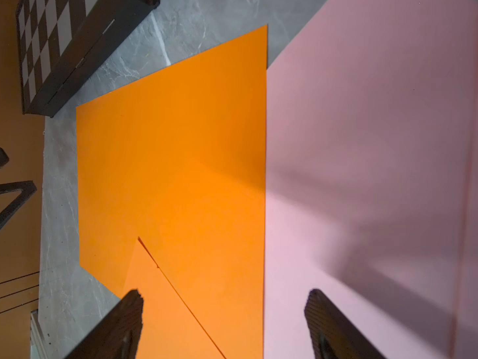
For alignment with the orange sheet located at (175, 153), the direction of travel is left.
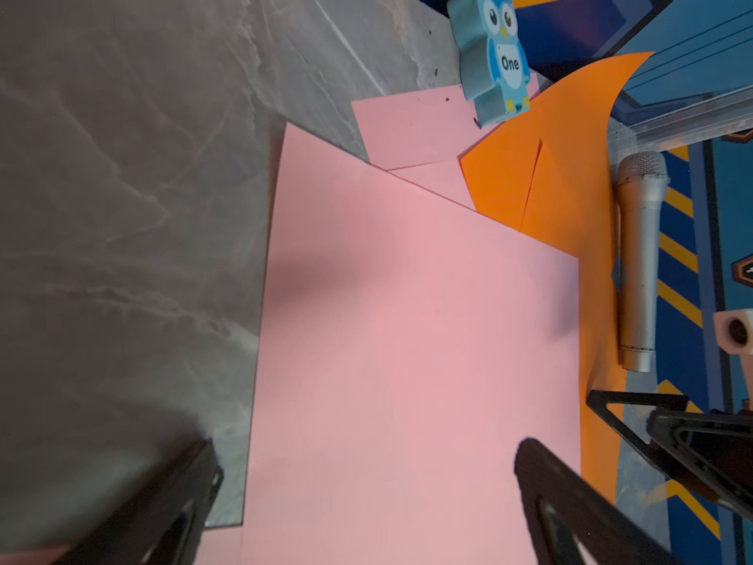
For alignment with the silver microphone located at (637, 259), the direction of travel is right.
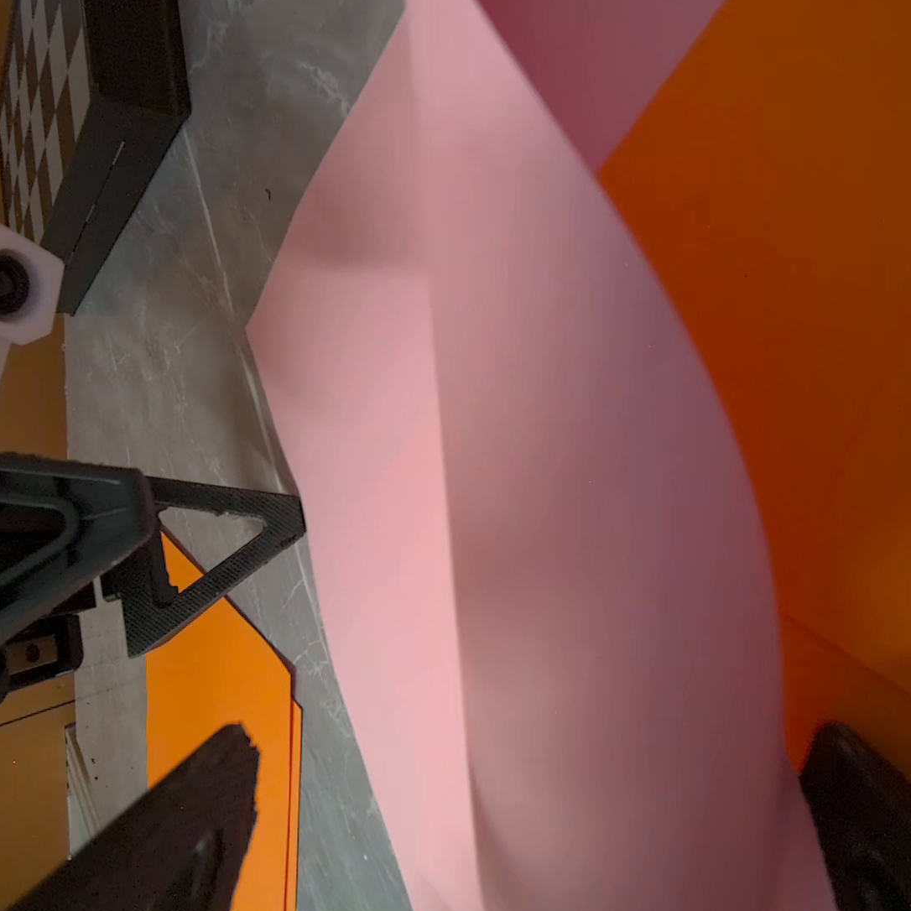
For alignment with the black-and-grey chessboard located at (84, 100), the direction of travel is left.
